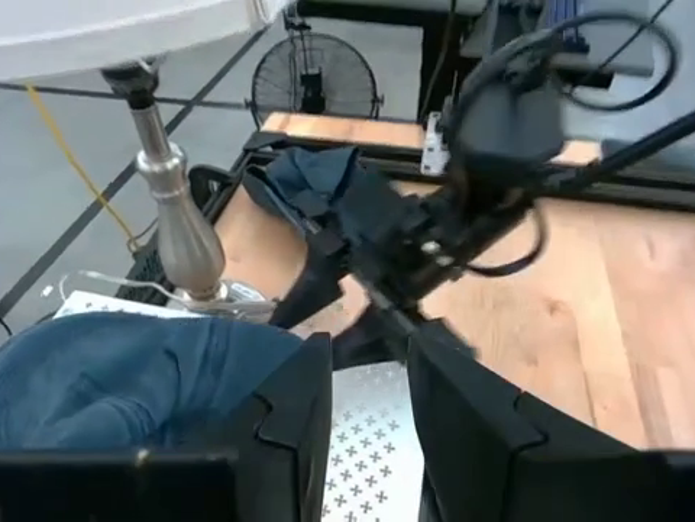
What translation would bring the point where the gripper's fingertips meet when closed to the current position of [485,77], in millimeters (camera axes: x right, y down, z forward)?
(75, -126, 164)

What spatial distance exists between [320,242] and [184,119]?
2679 millimetres

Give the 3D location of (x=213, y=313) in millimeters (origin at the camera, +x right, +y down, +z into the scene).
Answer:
(-136, 53, 467)

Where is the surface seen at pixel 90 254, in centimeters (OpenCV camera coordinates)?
(-104.9, -2.7, 185.3)

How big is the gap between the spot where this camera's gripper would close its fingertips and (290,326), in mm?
231

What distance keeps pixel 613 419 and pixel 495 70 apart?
37.7 centimetres

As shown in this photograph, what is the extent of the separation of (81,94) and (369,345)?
3.319 m

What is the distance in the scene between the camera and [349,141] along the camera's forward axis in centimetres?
83.9

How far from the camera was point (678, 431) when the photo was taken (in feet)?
1.519

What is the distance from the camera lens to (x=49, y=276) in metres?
1.763

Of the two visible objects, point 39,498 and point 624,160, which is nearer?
point 39,498

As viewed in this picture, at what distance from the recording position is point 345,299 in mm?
558

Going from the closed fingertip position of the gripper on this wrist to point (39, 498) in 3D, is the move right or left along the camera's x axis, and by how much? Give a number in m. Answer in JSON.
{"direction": "left", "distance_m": 0.028}

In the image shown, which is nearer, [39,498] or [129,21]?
[39,498]

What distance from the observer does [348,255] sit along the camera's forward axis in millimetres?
330

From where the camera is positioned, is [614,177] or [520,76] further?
[614,177]

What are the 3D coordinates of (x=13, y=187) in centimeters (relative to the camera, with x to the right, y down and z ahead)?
(-161.2, -35.4, 216.8)

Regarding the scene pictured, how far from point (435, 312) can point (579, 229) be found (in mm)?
272

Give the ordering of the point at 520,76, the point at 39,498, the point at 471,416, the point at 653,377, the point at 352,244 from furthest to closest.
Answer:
the point at 653,377 → the point at 352,244 → the point at 520,76 → the point at 471,416 → the point at 39,498

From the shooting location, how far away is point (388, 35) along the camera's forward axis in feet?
9.870

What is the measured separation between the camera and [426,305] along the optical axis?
0.577m

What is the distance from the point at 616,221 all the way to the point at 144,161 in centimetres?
64.3

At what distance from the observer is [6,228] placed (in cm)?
195.3

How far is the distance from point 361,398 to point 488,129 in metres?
0.196

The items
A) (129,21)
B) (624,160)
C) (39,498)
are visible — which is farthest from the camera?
(624,160)

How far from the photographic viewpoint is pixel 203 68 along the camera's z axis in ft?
10.520

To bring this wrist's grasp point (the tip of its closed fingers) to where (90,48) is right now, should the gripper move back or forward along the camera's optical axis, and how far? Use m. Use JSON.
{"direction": "forward", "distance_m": 0.082}
